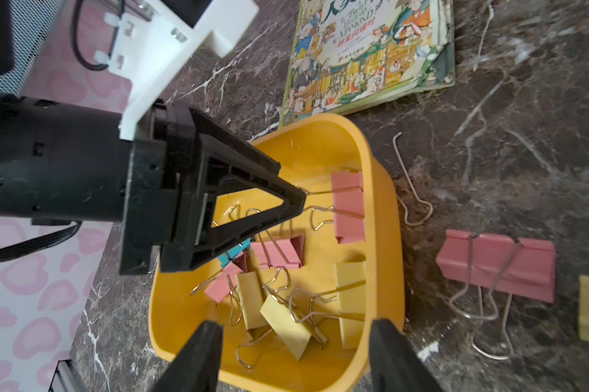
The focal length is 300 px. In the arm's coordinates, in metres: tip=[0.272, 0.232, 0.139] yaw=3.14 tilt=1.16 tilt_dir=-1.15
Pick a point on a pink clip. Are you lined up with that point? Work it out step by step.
Pink clip: pixel (529, 273)
Spot straight below the gripper: (440, 348)
Gap right in the image ≈ 0.056 m
Gap up in the image ≈ 0.029 m
Image right, in the arm's axes = (cos(yaw), sin(yaw)) = (cos(3.14), sin(3.14)) = (-1.000, 0.002)
Image up, in the arm's axes = (-sin(yaw), cos(yaw)) = (-0.002, -1.000)
Move = gap right × image right + gap up × image up = 0.056 × (-1.000, 0.002) + 0.029 × (-0.002, -1.000) = (-0.056, -0.029) m
Target = tip + move = (0.272, 0.232) + (-0.056, -0.029) = (0.216, 0.203) m
Length of the move = √((-0.056)² + (-0.029)²) = 0.063 m
Lined up (within 0.02 m)? 0.063 ≥ 0.02, so no
